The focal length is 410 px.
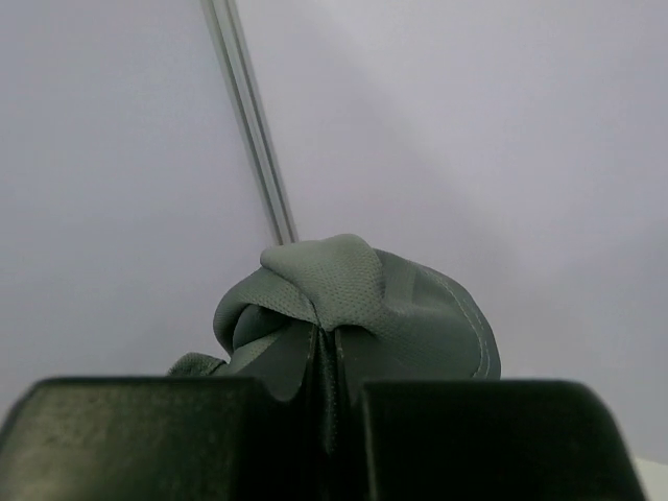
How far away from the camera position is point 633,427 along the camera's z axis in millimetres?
624

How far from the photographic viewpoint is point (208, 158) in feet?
1.848

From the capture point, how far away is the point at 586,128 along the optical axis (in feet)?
1.486

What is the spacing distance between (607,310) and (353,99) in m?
0.448

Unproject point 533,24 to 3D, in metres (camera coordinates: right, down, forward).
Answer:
(0.213, -0.247, 0.432)

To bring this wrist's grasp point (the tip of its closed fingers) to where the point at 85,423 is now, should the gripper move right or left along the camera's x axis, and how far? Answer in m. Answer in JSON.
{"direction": "left", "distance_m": 0.018}

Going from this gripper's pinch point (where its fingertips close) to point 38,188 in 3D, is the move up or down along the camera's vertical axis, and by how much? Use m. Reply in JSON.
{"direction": "up", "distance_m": 0.082}

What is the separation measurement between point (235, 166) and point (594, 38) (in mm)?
471

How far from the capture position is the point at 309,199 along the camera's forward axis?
0.677m

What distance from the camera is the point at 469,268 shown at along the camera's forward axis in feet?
1.989

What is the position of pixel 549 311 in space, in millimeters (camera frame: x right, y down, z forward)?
(309, 83, 583)

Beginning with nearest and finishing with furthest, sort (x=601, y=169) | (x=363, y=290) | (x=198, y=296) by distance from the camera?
(x=363, y=290), (x=601, y=169), (x=198, y=296)

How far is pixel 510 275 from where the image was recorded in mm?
581

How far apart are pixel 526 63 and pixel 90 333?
56.3cm

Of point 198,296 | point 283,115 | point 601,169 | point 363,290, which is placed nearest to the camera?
point 363,290

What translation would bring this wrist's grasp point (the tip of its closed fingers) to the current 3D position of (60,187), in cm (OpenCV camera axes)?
(-27.1, -8.5, 24.9)

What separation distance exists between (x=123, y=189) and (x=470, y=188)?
43.0cm

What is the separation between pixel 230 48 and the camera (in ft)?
1.912

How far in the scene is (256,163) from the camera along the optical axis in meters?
0.653

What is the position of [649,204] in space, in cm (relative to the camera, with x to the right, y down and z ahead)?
(35.8, -5.7, 45.8)

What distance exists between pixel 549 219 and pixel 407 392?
0.555 m

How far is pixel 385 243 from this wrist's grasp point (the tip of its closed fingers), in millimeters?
512

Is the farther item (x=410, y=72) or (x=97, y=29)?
(x=410, y=72)

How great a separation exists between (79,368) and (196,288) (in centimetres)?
17.3

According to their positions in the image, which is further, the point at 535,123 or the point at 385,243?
the point at 385,243

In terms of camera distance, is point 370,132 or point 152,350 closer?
point 152,350

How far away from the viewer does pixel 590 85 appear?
43.3 centimetres
